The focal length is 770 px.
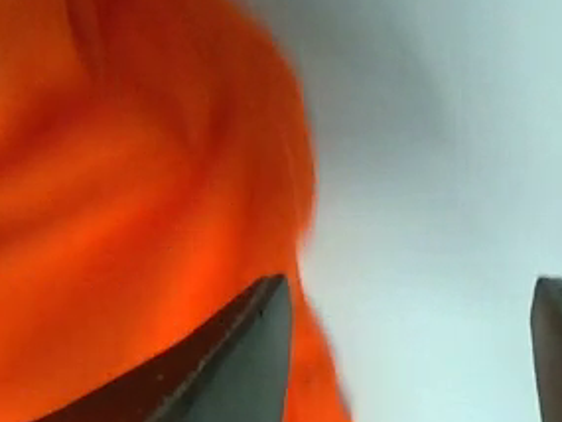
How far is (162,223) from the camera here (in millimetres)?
202

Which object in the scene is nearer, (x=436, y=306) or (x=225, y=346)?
(x=225, y=346)

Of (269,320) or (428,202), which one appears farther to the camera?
(428,202)

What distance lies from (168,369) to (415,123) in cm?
12.5

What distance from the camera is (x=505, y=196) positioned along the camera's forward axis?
207 millimetres

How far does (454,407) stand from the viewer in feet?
0.753

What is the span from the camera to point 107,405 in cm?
9.0

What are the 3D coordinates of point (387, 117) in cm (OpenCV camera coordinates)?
(2.8, -2.5, 20.6)

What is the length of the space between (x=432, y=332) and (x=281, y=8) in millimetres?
100

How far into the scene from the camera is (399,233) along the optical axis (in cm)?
21.5

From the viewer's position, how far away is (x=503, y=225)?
0.210 m

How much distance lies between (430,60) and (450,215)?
0.140 ft

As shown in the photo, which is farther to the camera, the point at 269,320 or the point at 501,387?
the point at 501,387

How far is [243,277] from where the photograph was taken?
0.204 meters

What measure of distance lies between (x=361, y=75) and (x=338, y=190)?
32 mm

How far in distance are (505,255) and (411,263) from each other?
0.027m

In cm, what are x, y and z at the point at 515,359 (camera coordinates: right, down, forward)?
(7.1, 4.5, 22.1)

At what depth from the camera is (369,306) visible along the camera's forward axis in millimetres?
222

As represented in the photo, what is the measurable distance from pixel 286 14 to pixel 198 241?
0.202ft

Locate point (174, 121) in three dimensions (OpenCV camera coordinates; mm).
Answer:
(-25, -21, 196)

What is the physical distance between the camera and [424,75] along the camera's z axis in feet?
0.661
